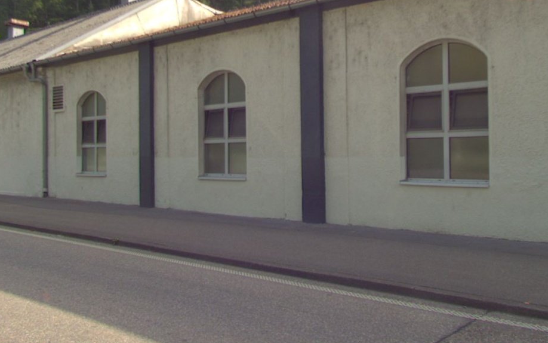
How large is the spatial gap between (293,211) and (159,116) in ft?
14.3

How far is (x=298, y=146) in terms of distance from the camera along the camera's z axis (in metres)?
10.9

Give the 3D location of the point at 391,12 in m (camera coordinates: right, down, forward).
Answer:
(1.91, -2.51, 9.56)

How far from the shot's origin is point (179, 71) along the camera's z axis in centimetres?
1313

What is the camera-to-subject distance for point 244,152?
12197 mm

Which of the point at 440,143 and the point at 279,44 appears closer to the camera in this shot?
the point at 440,143

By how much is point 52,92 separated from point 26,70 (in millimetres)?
1290

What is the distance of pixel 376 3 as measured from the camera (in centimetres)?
973

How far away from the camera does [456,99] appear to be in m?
9.08

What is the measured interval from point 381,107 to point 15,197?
12.2 meters

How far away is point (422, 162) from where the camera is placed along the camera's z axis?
9.66m

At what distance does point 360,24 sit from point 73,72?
9199 millimetres

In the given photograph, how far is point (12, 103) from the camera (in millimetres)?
18323

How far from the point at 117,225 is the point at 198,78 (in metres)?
3.77

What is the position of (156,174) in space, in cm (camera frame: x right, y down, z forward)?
(-269, 6, 1371)

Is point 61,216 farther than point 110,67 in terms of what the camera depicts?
No

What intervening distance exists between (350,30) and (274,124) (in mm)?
2327

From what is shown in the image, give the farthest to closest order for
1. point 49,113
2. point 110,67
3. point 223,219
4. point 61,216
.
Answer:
1. point 49,113
2. point 110,67
3. point 61,216
4. point 223,219

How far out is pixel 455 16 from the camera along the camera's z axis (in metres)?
8.88

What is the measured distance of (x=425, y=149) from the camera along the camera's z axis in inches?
376

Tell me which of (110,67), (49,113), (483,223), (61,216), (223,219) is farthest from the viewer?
(49,113)

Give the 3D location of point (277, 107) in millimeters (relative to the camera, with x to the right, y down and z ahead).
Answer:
(58, -1190, 11272)

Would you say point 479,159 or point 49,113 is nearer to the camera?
point 479,159
